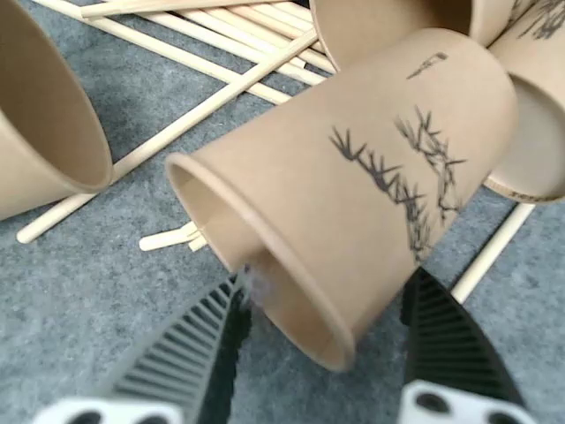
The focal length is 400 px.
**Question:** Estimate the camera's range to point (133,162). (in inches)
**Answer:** Approximately 6.5 inches

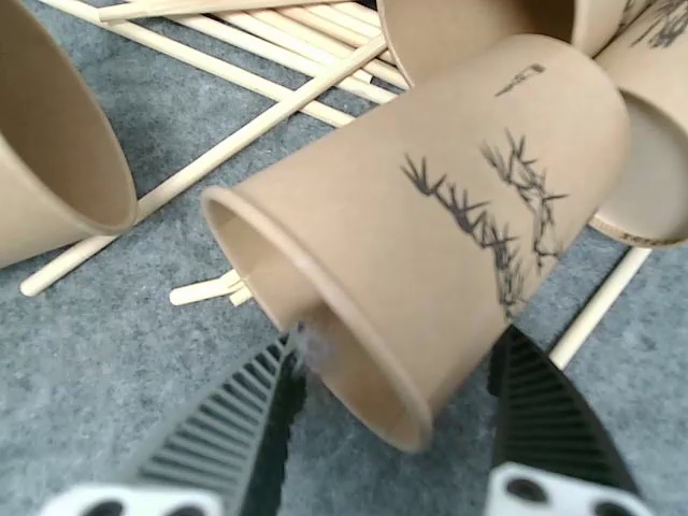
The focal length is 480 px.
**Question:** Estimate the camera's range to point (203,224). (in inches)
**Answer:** Approximately 6.5 inches

